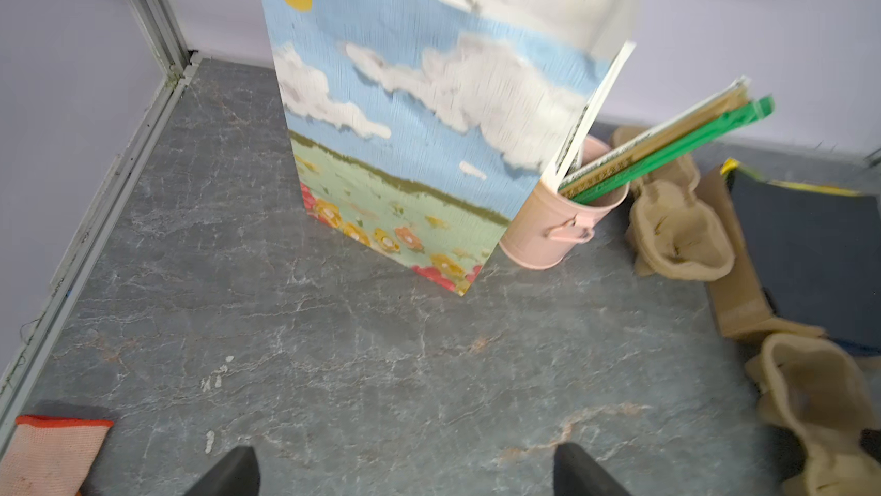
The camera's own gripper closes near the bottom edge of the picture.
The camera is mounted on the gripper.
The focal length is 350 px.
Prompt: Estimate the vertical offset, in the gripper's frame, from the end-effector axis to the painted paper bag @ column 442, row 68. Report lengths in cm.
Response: Around 9.4cm up, I think.

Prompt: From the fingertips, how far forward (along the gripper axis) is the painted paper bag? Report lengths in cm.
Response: Looks like 16.0cm.

